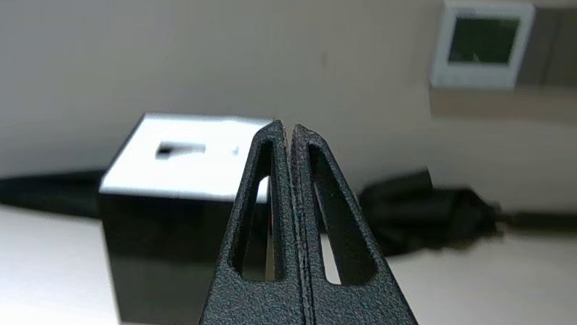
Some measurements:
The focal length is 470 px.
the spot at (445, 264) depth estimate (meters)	0.525
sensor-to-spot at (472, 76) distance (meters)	0.503
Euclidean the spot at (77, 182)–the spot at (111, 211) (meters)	0.234
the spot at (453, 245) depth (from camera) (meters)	0.548
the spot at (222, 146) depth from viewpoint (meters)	0.413
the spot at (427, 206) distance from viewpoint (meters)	0.511
